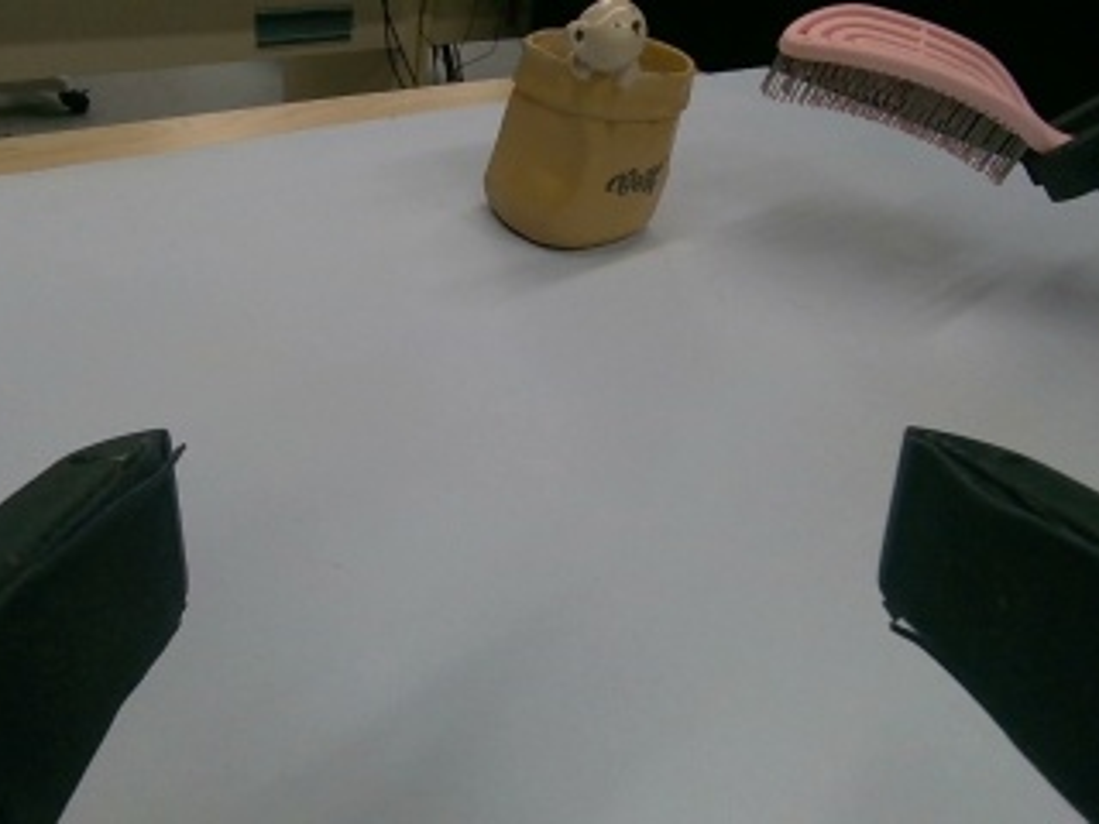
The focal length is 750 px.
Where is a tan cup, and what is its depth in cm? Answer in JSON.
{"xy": [578, 173], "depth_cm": 31.5}
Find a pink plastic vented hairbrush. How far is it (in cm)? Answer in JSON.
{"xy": [874, 63], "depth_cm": 32.2}
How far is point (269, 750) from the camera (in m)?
0.154
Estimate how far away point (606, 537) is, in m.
0.211
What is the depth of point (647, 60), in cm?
34.4
